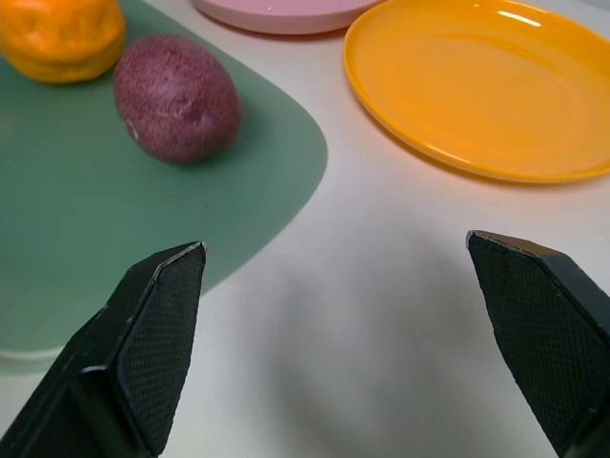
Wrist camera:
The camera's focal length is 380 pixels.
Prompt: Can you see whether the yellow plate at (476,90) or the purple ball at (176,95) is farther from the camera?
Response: the yellow plate

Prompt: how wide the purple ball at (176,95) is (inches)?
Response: 2.1 inches

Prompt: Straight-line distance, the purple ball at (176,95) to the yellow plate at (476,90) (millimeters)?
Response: 204 millimeters

